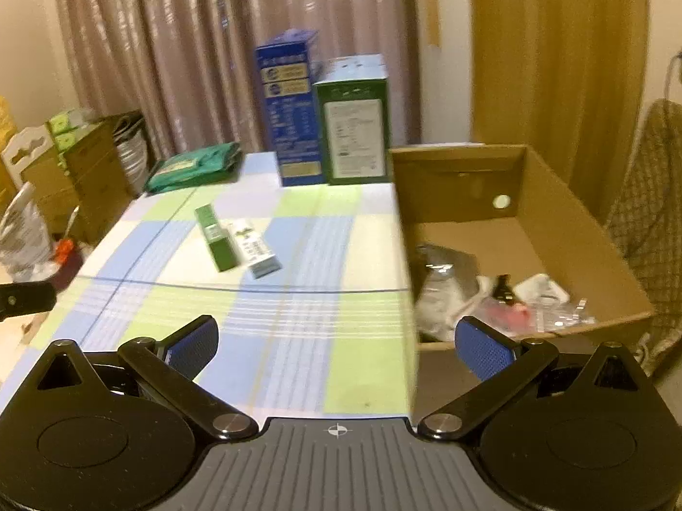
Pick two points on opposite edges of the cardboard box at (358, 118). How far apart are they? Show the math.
True size ≈ 11.6 cm
Opposite edges: (321, 121), (387, 117)
Apparent size = sqrt((387 - 321)^2 + (121 - 117)^2) = 66 px
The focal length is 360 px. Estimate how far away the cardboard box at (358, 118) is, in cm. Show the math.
Distance from the camera = focal length * true size / apparent size = 360 * 11.6 / 66 = 63.3 cm
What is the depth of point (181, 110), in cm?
162.0
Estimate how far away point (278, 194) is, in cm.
69.3
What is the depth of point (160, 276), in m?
0.530
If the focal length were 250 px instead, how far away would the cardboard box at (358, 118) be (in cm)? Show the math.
Distance from the camera = focal length * true size / apparent size = 250 * 11.6 / 66 = 43.9 cm
